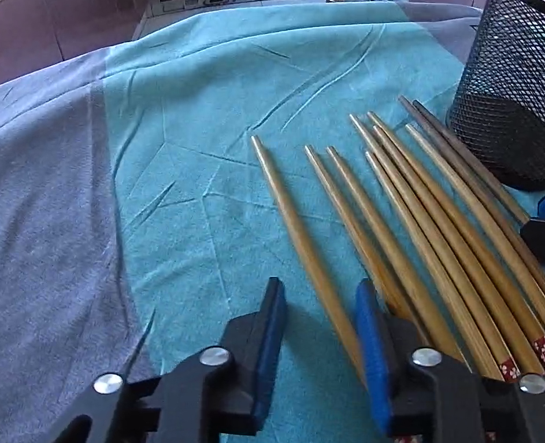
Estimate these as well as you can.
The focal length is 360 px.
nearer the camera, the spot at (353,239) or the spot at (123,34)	the spot at (353,239)
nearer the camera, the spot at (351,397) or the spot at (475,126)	the spot at (351,397)
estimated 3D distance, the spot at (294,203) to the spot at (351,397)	8.0 cm
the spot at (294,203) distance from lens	14.8 cm
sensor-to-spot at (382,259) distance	13.3 cm
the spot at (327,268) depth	13.3 cm
